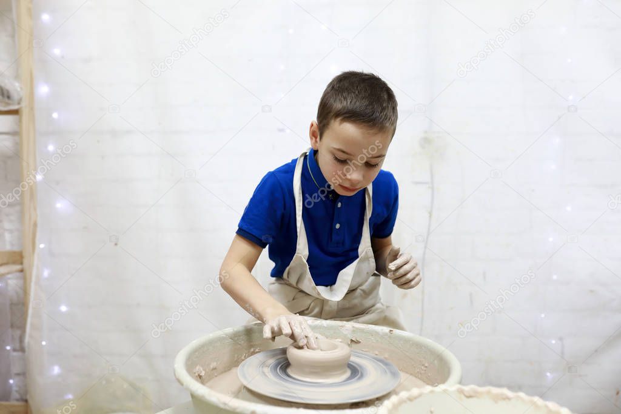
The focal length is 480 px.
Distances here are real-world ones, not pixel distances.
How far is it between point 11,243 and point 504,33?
2370 mm

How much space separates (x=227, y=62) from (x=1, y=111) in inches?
37.2

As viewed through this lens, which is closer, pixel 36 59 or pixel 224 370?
pixel 224 370

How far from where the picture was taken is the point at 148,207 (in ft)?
7.04

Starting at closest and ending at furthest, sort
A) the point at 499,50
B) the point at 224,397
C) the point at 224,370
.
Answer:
the point at 224,397
the point at 224,370
the point at 499,50

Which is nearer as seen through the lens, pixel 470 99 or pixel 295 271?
pixel 295 271

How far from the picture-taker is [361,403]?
40.1 inches

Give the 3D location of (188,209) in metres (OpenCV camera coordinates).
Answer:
(-0.53, 0.01, 2.13)

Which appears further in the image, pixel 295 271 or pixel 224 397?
pixel 295 271

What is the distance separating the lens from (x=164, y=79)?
6.87ft

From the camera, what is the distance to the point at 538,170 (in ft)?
6.94

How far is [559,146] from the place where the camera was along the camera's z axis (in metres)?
2.10

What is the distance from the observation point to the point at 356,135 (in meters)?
1.22

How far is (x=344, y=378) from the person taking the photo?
107 centimetres

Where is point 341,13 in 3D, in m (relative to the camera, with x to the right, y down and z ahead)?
(0.13, -0.82, 2.05)

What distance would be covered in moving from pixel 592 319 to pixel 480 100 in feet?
3.63

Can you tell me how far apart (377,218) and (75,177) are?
1.40 metres

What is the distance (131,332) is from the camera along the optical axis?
221 centimetres

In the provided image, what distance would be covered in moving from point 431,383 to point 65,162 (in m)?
1.79

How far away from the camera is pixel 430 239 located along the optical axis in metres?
2.15

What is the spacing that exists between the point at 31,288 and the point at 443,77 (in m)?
1.99

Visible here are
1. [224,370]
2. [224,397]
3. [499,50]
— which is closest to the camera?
[224,397]

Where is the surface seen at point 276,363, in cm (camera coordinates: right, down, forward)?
(-8, 37, 114)
